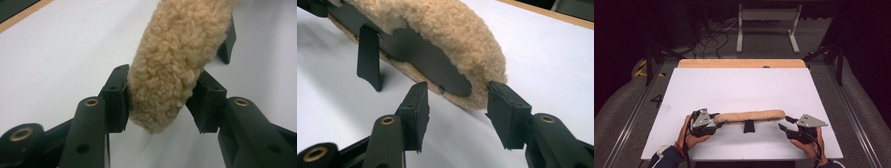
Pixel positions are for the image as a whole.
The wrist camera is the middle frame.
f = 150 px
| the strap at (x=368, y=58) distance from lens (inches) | 7.9 |
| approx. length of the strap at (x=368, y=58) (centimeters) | 7.6 |
